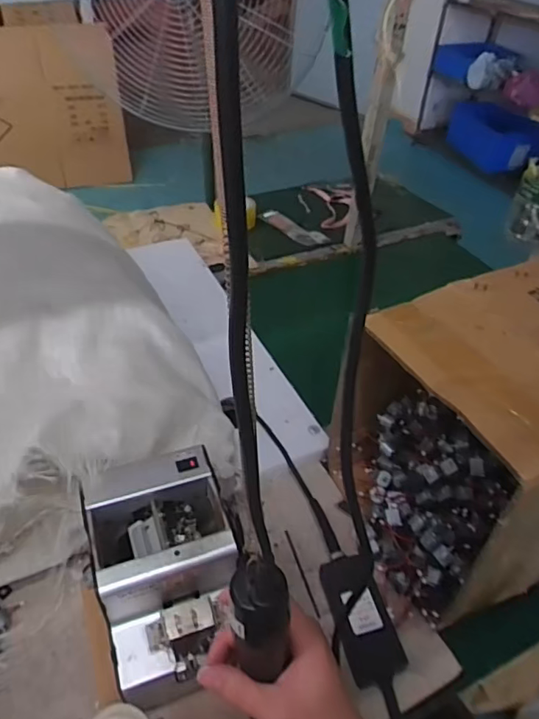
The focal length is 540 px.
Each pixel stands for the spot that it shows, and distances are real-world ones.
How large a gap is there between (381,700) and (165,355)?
444mm

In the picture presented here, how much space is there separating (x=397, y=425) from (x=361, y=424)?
0.172 feet

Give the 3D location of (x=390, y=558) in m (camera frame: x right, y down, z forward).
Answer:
(0.134, 0.220, 0.596)

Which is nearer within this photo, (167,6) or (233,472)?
(233,472)

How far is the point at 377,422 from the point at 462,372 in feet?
0.69

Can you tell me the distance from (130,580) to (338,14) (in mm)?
436

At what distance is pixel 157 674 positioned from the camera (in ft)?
1.53

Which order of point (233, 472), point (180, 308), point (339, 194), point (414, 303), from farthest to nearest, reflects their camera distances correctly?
point (339, 194), point (180, 308), point (233, 472), point (414, 303)

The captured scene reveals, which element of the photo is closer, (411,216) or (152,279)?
(152,279)

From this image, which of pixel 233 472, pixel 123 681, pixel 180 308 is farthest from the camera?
pixel 180 308

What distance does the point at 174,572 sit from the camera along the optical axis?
0.47m

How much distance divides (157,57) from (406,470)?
1346 mm

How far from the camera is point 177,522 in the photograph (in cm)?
58.6

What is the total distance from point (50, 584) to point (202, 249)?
0.73m

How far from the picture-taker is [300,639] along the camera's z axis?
0.40 metres

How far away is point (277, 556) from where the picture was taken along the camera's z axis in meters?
0.63

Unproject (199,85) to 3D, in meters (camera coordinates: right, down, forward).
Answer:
(-0.189, -0.745, 1.463)

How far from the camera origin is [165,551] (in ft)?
1.56

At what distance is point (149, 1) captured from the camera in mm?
1361

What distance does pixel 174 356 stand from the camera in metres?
0.69

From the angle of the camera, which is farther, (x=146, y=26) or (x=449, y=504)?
(x=146, y=26)

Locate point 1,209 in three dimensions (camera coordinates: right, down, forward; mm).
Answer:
(-347, -194, 696)

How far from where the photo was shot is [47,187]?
2.464 ft
